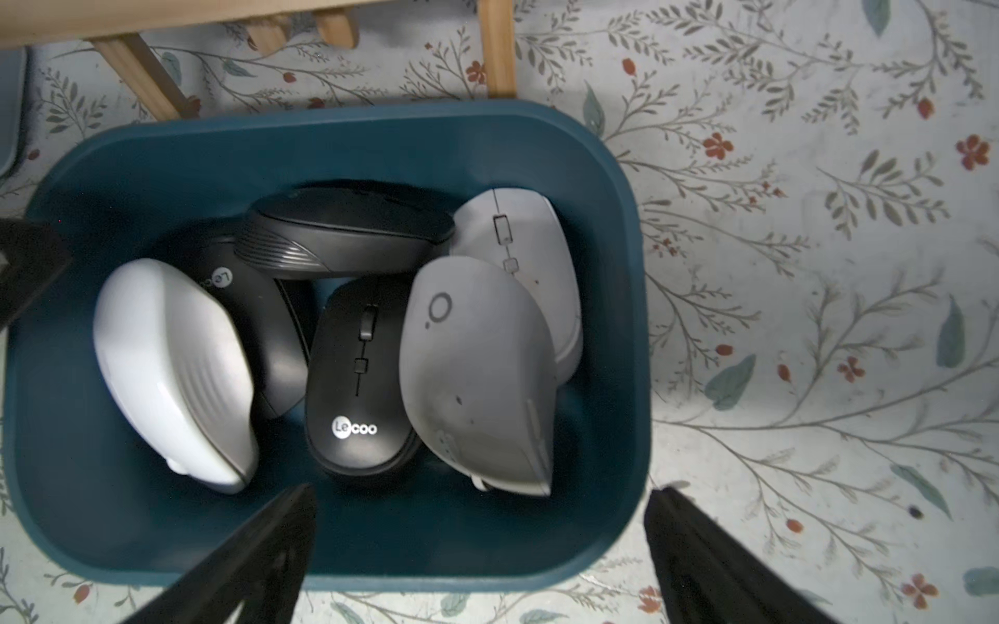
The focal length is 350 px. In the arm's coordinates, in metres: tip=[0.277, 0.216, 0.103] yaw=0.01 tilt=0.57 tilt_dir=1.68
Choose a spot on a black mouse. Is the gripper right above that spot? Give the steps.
Black mouse: pixel (362, 438)
Where the gripper would land: (493, 467)
Gap right in the picture: about -0.061 m
Gap up in the picture: about 0.001 m
Picture right, in the arm's axes = (cos(yaw), sin(yaw)) = (cos(0.01), sin(0.01)) = (1.000, 0.010)
Picture up, in the arm's axes = (-sin(yaw), cos(yaw)) = (-0.010, 1.000)
Move = gap right * picture right + gap up * picture up = -0.061 * (1.000, 0.010) + 0.001 * (-0.010, 1.000) = (-0.061, 0.000) m
New position = tip + move = (0.277, 0.216) + (-0.061, 0.000) = (0.216, 0.216) m
Length of the move = sqrt((-0.061)^2 + 0.000^2) = 0.061 m
Lined up (within 0.02 m)? 0.061 >= 0.02, so no
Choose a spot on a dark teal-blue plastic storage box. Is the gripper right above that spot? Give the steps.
Dark teal-blue plastic storage box: pixel (123, 521)
Where the gripper would land: (493, 467)
Gap right in the picture: about -0.152 m
Gap up in the picture: about -0.027 m
Picture right, in the arm's axes = (cos(yaw), sin(yaw)) = (cos(0.01), sin(0.01)) = (1.000, 0.010)
Picture up, in the arm's axes = (-sin(yaw), cos(yaw)) = (-0.010, 1.000)
Move = gap right * picture right + gap up * picture up = -0.152 * (1.000, 0.010) + (-0.027) * (-0.010, 1.000) = (-0.152, -0.029) m
New position = tip + move = (0.277, 0.216) + (-0.152, -0.029) = (0.125, 0.187) m
Length of the move = sqrt((-0.152)^2 + (-0.029)^2) = 0.155 m
Lined up (within 0.02 m)? 0.155 >= 0.02, so no
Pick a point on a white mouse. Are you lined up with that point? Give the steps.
White mouse: pixel (175, 369)
Where the gripper would land: (493, 467)
Gap right in the picture: about -0.130 m
Gap up in the picture: about 0.030 m
Picture right, in the arm's axes = (cos(yaw), sin(yaw)) = (cos(0.01), sin(0.01)) = (1.000, 0.010)
Picture up, in the arm's axes = (-sin(yaw), cos(yaw)) = (-0.010, 1.000)
Move = gap right * picture right + gap up * picture up = -0.130 * (1.000, 0.010) + 0.030 * (-0.010, 1.000) = (-0.130, 0.029) m
New position = tip + move = (0.277, 0.216) + (-0.130, 0.029) = (0.147, 0.245) m
Length of the move = sqrt((-0.130)^2 + 0.029^2) = 0.133 m
Lined up (within 0.02 m)? 0.133 >= 0.02, so no
